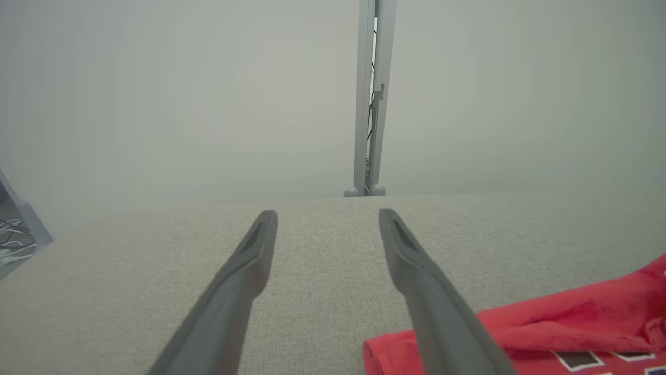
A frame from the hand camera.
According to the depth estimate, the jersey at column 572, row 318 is 205 millimetres from the camera.
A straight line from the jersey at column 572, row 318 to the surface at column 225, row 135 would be 673 millimetres long.
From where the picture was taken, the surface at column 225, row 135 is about 615 millimetres away.
